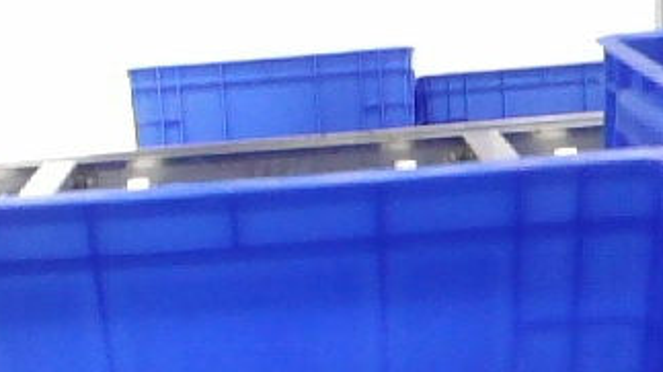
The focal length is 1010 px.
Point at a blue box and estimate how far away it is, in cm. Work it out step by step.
Pixel: (354, 91)
Edge pixels: (134, 109), (413, 86)
Size in pixels = sqrt((413 - 134)^2 + (109 - 86)^2) = 280 px
Physical size: about 41.8 cm
Depth = focal length * physical size / size in pixels = 1010 * 41.8 / 280 = 150.8 cm
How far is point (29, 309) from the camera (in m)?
0.50
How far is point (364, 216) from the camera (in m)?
0.48
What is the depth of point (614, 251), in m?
0.48
